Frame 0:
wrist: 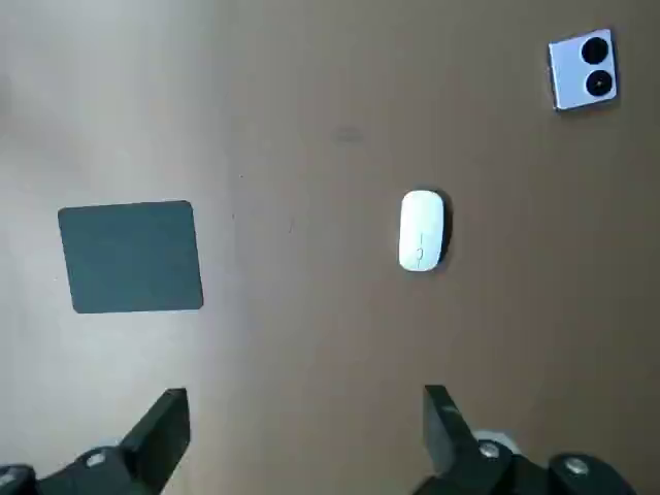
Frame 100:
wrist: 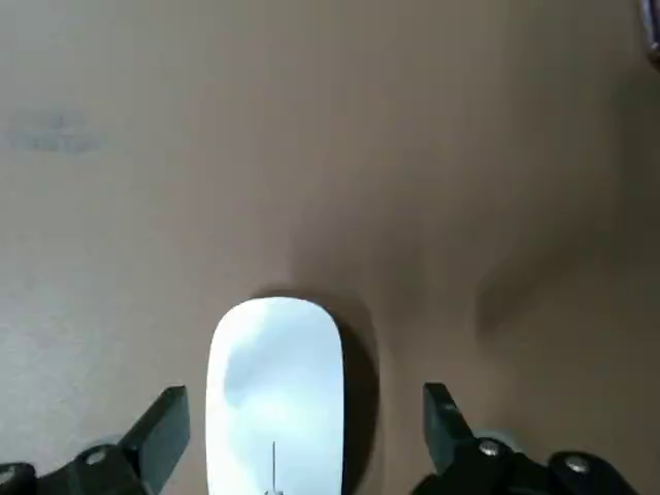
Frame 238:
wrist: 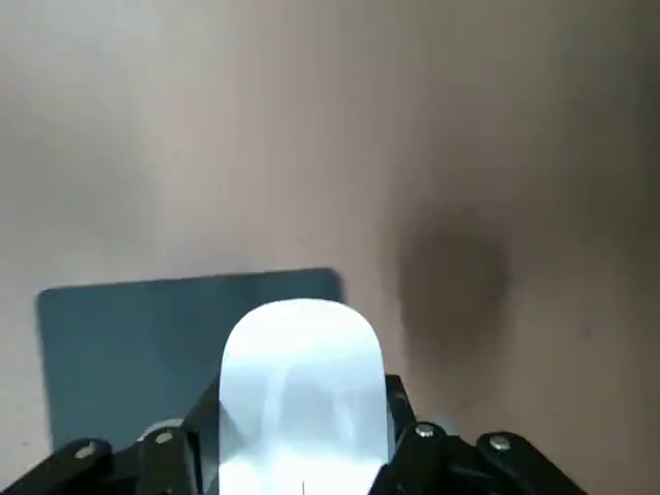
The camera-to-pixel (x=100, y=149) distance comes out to 25.9 cm.
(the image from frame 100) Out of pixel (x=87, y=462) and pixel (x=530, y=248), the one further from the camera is pixel (x=530, y=248).
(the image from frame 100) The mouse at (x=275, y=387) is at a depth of 16.4 cm.
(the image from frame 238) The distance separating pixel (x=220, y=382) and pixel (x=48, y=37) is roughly 26.4 cm.
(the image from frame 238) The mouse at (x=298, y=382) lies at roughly 13.7 cm from the camera.
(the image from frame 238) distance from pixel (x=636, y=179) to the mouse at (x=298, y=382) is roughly 23.2 cm
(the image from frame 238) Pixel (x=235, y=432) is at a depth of 13.4 cm.
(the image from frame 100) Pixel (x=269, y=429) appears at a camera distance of 16.3 cm.
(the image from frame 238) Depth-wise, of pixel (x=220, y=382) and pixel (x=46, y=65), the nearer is pixel (x=220, y=382).
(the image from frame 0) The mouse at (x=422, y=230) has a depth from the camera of 54.2 cm.
